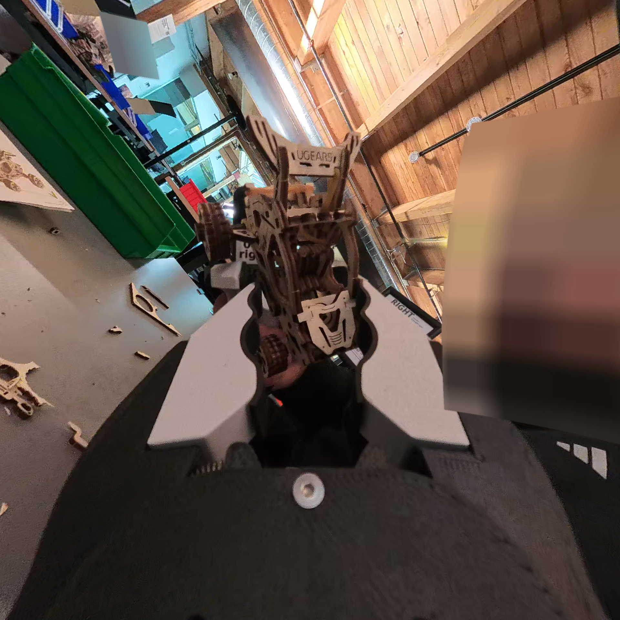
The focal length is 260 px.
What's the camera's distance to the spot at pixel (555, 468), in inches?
8.7

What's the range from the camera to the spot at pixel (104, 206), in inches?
16.1

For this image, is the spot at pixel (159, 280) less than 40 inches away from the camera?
yes

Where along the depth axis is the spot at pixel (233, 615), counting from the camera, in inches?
1.4

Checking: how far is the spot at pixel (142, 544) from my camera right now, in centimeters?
4.3

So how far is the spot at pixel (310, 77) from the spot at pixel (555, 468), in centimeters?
500.4

